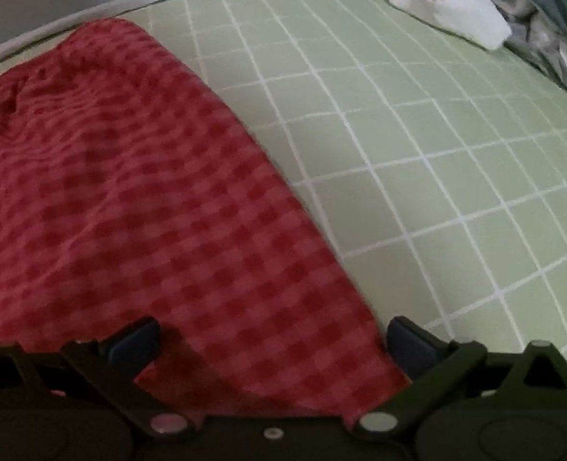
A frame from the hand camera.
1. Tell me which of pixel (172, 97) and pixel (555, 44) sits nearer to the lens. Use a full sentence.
When pixel (172, 97) and pixel (555, 44) are compared by distance to the camera, the closer is pixel (172, 97).
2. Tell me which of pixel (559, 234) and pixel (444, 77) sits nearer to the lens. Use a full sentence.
When pixel (559, 234) and pixel (444, 77) are compared by distance to the camera, the closer is pixel (559, 234).
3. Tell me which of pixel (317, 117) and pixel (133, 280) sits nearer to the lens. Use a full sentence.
When pixel (317, 117) and pixel (133, 280) are compared by distance to the camera, the closer is pixel (133, 280).
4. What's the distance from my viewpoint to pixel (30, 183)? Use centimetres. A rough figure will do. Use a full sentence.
The camera is separated from pixel (30, 183) by 15 centimetres.
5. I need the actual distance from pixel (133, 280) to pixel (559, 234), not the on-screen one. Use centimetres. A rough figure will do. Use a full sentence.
As the crow flies, pixel (133, 280) to pixel (559, 234) is 23 centimetres.
